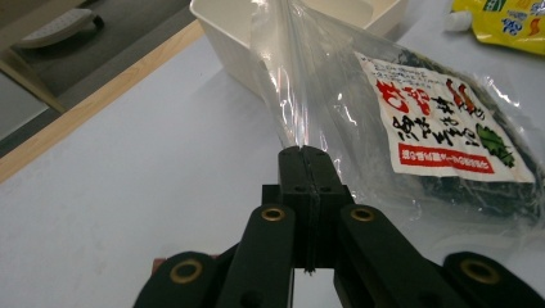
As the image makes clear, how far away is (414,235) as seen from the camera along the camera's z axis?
226 millimetres

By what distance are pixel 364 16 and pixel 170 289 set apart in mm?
409

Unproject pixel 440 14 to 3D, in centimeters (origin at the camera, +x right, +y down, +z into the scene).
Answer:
(21.5, -17.7, 35.1)

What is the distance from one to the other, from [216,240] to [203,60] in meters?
0.244

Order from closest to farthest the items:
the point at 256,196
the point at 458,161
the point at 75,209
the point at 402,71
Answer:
1. the point at 458,161
2. the point at 402,71
3. the point at 256,196
4. the point at 75,209

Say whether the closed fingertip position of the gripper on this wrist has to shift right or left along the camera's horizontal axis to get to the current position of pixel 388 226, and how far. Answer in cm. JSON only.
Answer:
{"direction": "right", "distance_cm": 1.8}

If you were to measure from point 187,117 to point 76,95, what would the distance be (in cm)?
131.3

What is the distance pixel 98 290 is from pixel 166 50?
13.34 inches

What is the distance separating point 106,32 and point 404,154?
182.4cm

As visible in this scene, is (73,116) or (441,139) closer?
(441,139)

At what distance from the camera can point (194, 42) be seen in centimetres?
40.1

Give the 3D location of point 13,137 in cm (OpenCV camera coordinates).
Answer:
(-109.3, -6.5, 117.0)

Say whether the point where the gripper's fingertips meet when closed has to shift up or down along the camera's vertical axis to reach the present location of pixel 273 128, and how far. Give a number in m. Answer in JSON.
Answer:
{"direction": "up", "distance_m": 0.033}

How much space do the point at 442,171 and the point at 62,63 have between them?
6.008 feet

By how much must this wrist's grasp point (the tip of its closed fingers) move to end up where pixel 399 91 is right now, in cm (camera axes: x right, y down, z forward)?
(7.8, -4.9, 8.0)

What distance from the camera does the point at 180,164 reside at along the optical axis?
29.9 centimetres

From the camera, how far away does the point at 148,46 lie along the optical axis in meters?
1.413

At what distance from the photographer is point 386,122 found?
0.173 m

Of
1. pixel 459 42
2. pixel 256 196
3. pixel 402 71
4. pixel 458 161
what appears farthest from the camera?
pixel 459 42

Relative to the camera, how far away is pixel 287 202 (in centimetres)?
8.0

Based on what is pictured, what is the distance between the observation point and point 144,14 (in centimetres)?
156.4

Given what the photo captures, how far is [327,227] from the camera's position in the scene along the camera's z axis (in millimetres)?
81

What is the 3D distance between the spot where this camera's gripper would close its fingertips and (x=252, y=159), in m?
0.178

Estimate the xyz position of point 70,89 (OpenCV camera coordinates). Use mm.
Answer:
(-985, -315, 1349)

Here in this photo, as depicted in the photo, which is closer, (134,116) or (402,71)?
(402,71)

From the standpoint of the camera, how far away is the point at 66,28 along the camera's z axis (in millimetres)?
1439

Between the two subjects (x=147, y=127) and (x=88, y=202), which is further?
(x=147, y=127)
